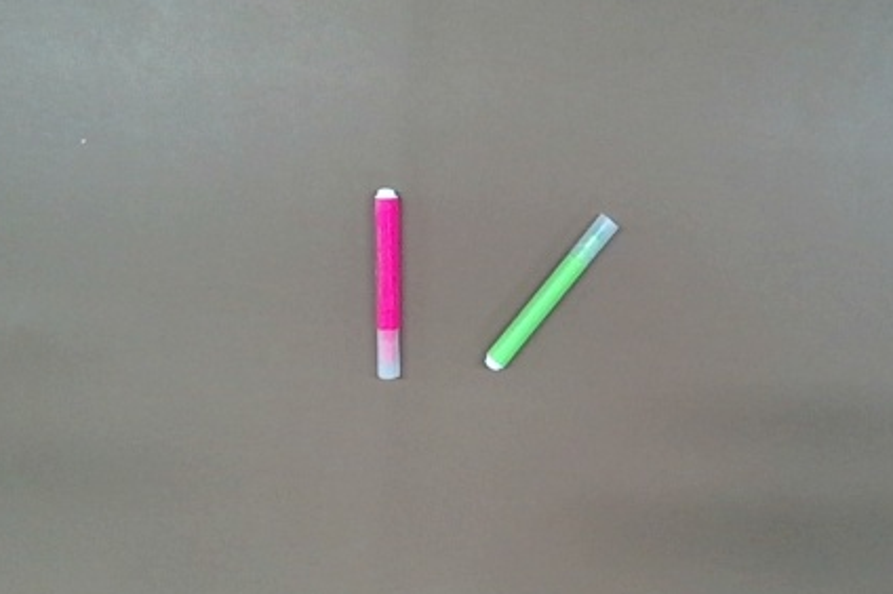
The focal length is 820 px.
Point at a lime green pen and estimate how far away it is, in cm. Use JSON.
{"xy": [588, 247], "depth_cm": 56.0}
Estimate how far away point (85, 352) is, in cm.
59.9
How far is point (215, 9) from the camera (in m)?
0.542
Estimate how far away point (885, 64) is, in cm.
53.7
